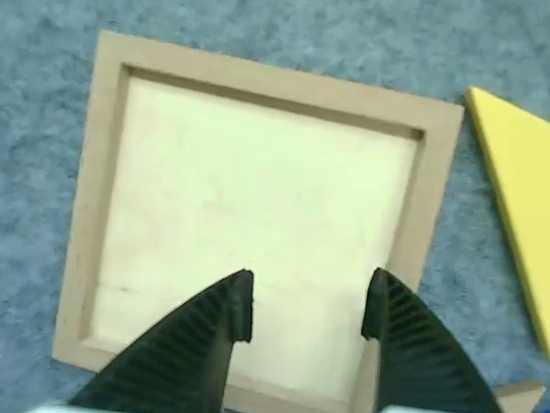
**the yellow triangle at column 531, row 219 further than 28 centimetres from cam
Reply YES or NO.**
NO

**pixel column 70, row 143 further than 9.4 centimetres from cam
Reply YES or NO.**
YES

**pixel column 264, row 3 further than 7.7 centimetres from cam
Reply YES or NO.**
YES

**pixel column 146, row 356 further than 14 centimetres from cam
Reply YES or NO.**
NO

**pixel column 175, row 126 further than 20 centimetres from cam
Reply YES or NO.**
NO

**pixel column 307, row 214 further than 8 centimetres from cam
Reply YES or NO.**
YES

